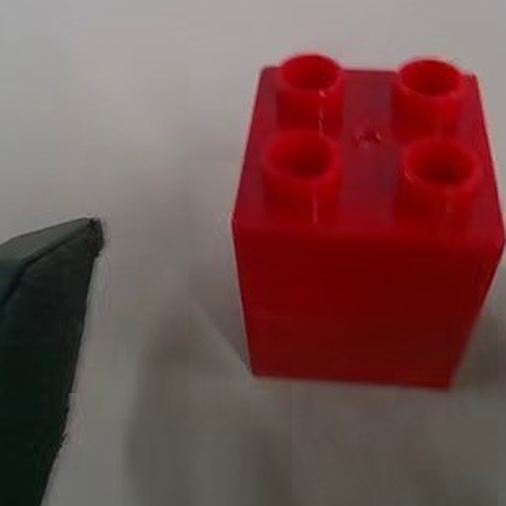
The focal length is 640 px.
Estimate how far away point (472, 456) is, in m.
0.093
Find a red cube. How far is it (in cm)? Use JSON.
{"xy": [368, 219], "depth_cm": 7.9}
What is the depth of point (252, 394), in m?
0.102
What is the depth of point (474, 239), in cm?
7.6
